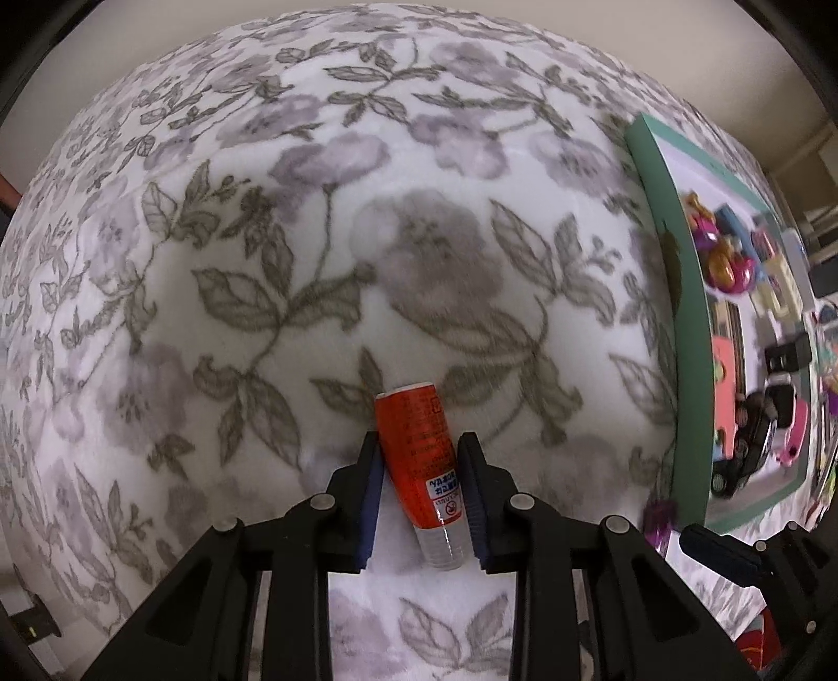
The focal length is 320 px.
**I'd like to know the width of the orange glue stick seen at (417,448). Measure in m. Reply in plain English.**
The real width of the orange glue stick seen at (417,448) is roughly 0.023 m.

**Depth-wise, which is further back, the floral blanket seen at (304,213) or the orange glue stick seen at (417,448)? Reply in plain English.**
In this photo, of the floral blanket seen at (304,213) and the orange glue stick seen at (417,448), the more distant one is the floral blanket.

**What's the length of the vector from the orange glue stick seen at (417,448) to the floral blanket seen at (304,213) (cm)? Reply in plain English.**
The Euclidean distance from the orange glue stick seen at (417,448) to the floral blanket seen at (304,213) measures 12.4 cm.

